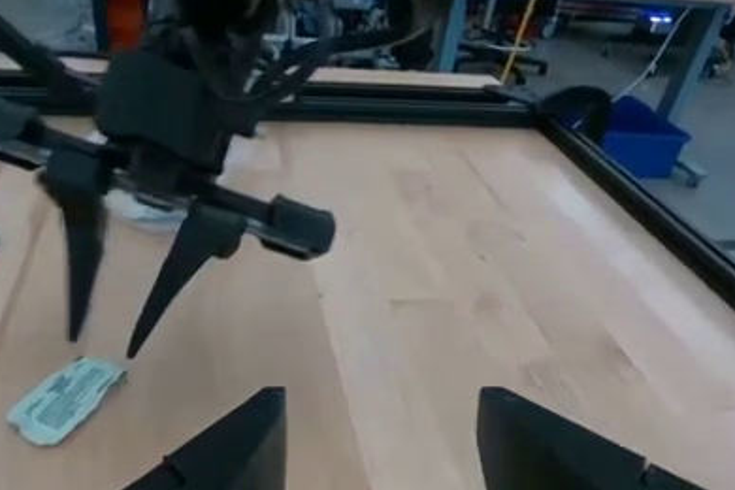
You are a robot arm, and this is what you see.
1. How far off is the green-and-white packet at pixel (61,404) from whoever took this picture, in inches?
About 11.9 in
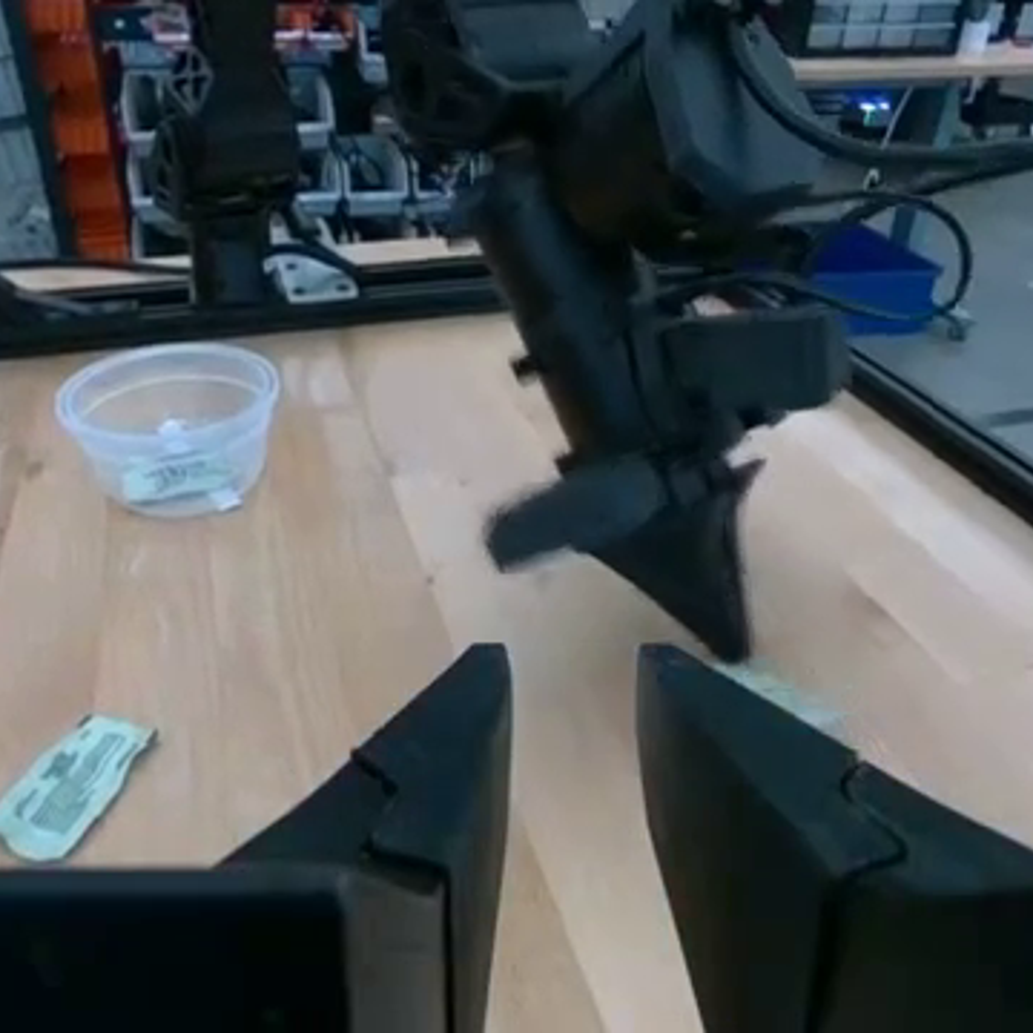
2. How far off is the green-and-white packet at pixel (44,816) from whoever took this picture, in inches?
About 11.9 in
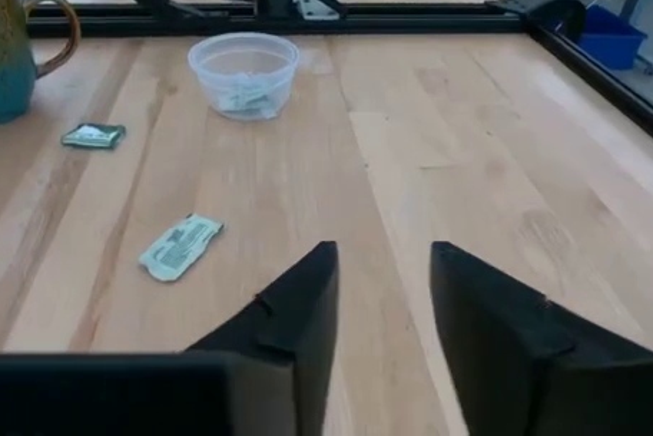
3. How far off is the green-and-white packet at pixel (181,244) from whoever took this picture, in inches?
About 12.4 in
